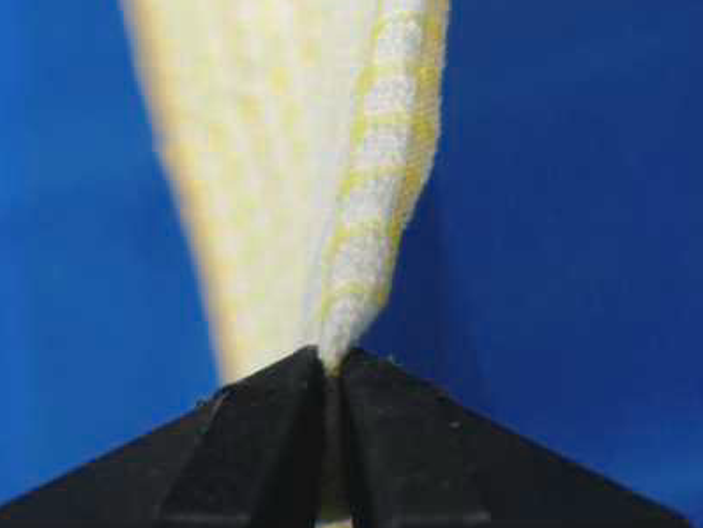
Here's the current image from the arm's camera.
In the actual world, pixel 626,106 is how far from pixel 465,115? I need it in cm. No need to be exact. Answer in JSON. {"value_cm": 4}
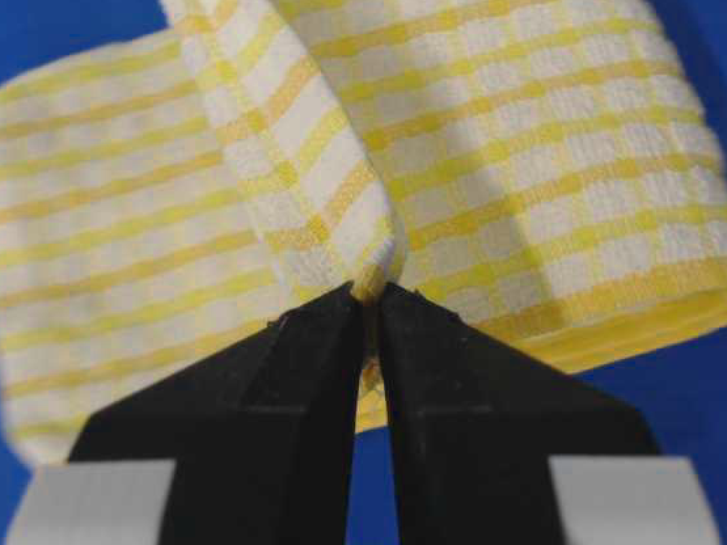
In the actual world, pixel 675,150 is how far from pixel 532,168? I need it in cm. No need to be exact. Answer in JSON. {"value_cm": 4}
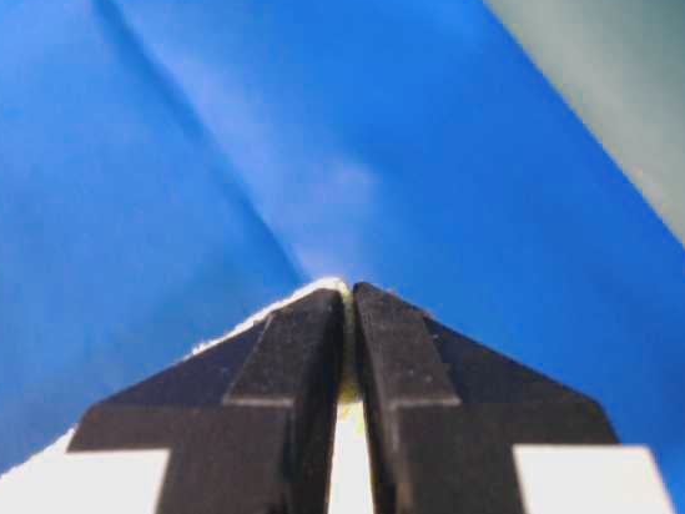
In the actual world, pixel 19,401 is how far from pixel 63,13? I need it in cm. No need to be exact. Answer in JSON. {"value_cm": 16}
